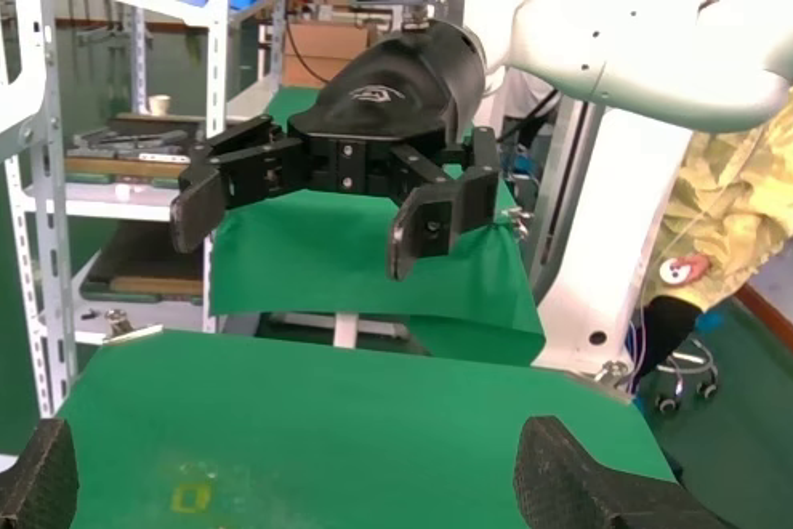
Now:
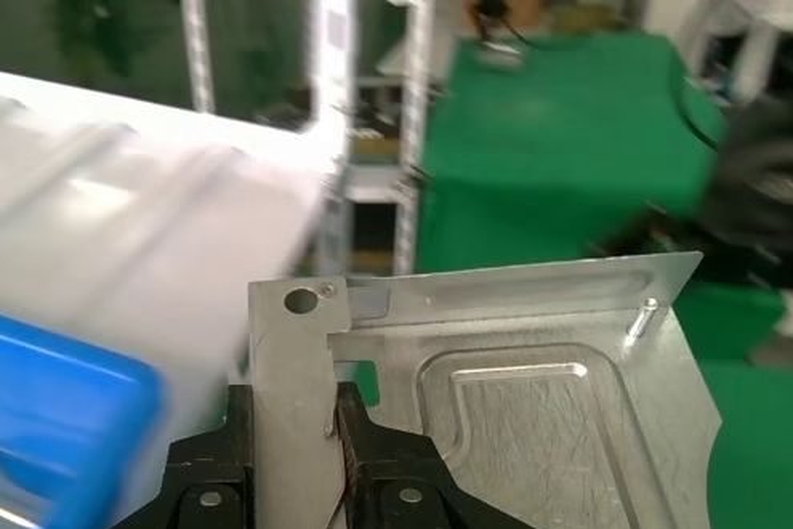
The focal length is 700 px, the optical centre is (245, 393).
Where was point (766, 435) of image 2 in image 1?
[485, 423]
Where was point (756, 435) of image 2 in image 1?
[476, 423]
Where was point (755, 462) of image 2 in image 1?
[471, 446]
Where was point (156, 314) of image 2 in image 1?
out of view
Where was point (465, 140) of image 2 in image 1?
hidden
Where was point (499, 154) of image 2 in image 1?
hidden
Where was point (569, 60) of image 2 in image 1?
hidden
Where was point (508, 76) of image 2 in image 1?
hidden
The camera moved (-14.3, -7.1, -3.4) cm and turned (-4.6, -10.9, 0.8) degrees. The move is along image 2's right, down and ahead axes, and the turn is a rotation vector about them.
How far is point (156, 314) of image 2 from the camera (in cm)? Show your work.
Match in image 1: out of view, so can't triangulate
Depth by eye ≈ 42.4 cm
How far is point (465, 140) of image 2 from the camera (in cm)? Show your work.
Match in image 1: hidden, so can't triangulate
Depth by eye ≈ 138.1 cm
